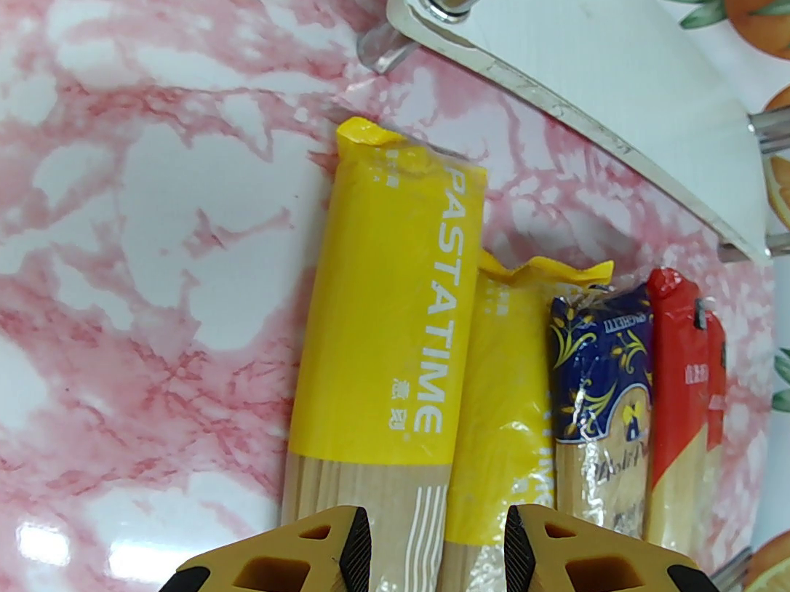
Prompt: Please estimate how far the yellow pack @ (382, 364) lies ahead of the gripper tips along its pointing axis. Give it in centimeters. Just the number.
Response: 10.7

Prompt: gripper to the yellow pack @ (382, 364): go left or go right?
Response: left

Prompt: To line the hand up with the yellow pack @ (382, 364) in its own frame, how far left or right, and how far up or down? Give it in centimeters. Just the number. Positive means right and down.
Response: [-1.2, 4.1]

